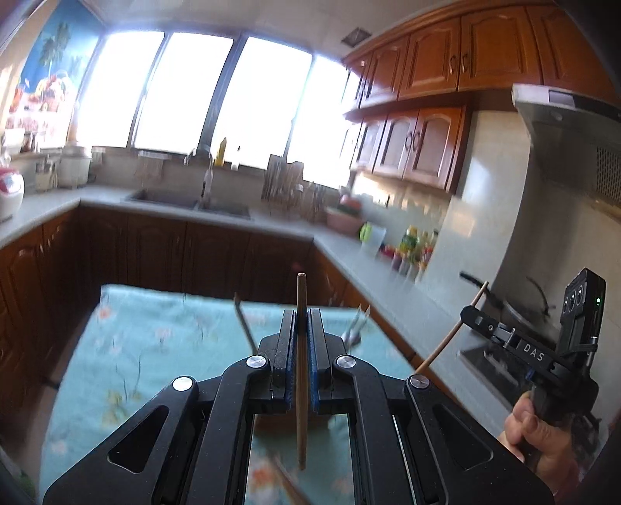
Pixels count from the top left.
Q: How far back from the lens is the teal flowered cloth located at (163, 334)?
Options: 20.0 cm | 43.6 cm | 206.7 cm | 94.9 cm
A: 43.6 cm
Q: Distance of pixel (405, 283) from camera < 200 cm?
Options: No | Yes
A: Yes
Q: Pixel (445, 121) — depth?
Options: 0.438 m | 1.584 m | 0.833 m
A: 0.833 m
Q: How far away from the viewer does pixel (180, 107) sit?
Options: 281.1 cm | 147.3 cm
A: 147.3 cm
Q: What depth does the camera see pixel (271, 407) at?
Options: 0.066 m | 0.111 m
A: 0.066 m
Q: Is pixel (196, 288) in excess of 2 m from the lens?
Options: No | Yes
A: No
